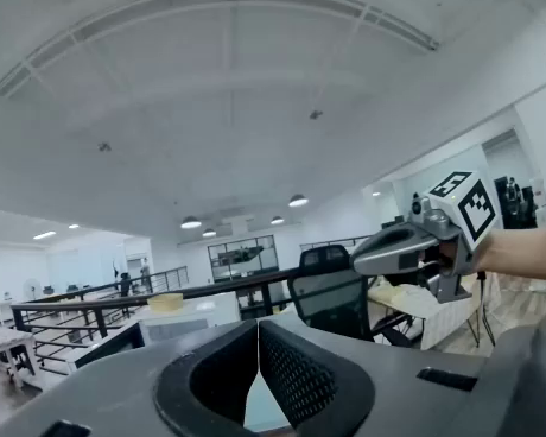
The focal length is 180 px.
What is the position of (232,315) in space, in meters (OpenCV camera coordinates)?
(-0.157, 0.383, 0.638)

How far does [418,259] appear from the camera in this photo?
0.178 meters

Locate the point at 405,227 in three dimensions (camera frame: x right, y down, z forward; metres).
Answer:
(0.188, 0.010, 0.228)

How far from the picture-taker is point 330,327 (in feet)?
3.413

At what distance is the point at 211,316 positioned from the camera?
0.632m

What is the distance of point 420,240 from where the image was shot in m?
0.186

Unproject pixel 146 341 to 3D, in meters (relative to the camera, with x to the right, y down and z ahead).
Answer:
(-0.525, 0.515, 0.547)

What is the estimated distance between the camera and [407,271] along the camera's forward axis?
0.183m

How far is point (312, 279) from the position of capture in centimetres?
115.9

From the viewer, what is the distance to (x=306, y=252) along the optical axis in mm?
1206

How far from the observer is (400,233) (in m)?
0.229

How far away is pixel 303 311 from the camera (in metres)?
1.110
